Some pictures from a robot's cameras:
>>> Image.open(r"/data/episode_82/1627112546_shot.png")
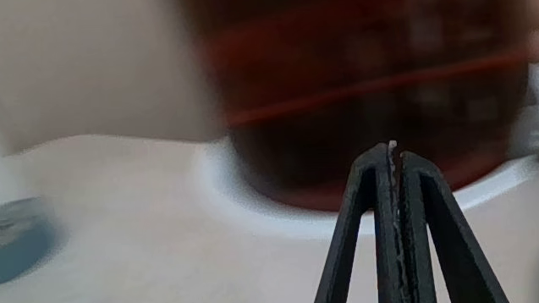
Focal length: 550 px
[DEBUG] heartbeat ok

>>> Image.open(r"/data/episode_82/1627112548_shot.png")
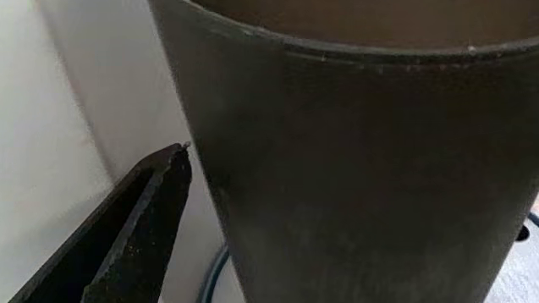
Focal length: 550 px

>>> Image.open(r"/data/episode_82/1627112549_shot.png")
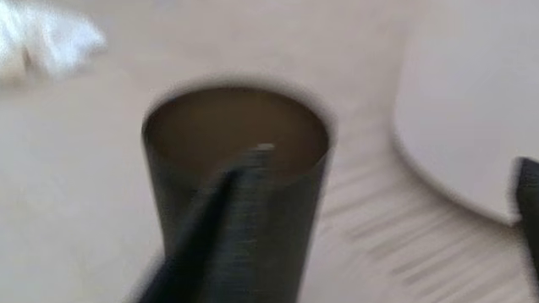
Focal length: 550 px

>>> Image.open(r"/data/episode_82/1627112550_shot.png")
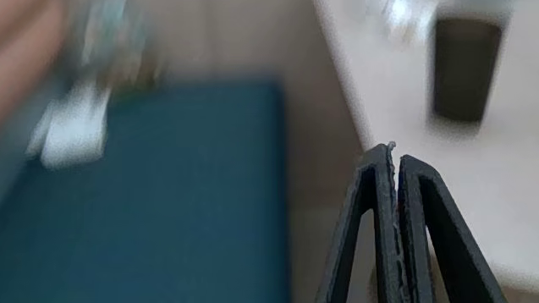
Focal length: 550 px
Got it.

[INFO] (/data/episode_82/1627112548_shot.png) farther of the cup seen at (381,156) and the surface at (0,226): surface at (0,226)
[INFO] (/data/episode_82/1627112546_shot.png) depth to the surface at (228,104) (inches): 10.9
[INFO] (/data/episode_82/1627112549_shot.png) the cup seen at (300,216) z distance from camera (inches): 9.4
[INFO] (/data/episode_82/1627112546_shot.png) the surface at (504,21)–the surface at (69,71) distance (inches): 43.6
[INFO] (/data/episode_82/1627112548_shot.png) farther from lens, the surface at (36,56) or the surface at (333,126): surface at (36,56)
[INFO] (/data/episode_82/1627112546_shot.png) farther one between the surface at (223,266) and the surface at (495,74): surface at (223,266)
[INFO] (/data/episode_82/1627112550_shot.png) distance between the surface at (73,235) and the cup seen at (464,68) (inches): 26.8
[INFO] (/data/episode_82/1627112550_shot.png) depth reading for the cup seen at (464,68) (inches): 21.5
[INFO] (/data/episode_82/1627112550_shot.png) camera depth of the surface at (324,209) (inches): 72.2
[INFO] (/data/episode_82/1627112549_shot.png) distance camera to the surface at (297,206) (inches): 9.2
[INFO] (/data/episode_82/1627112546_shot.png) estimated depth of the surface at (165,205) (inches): 32.6
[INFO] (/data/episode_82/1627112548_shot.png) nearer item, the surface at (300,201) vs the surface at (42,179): surface at (300,201)
